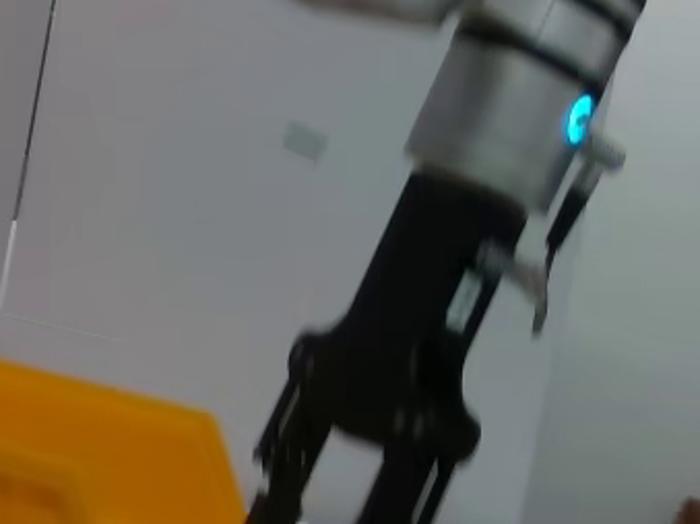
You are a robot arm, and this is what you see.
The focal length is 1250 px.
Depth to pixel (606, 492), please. 2.628 metres, roughly.
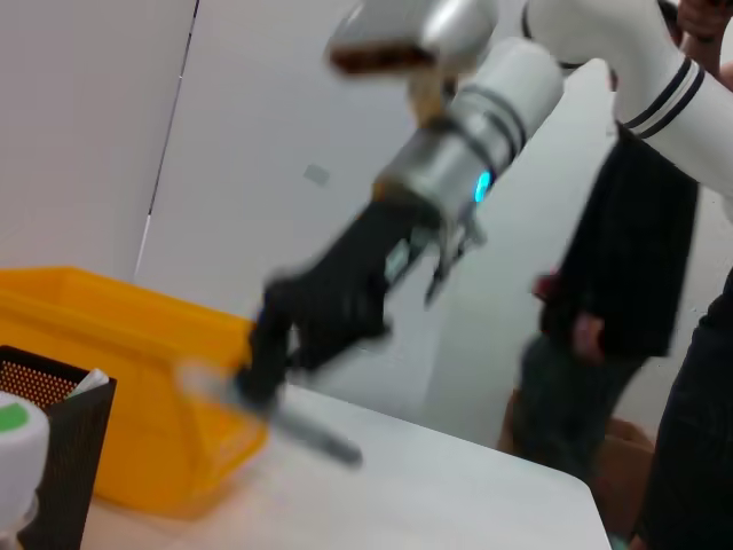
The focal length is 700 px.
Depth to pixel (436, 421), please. 2.678 metres, roughly.
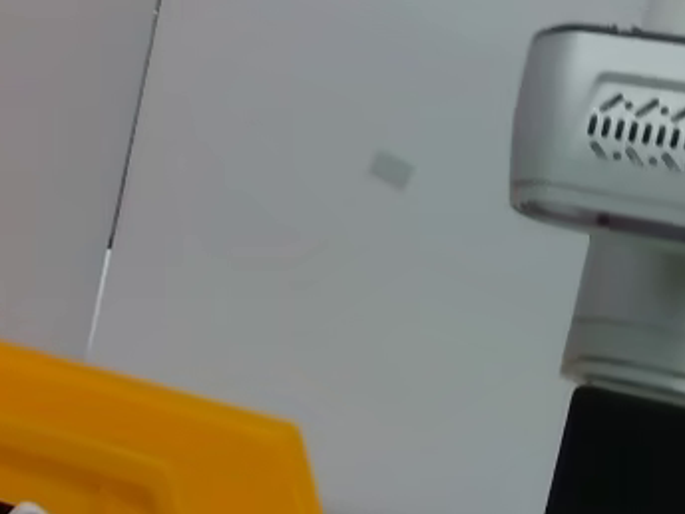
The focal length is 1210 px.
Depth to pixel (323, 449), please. 0.885 metres, roughly.
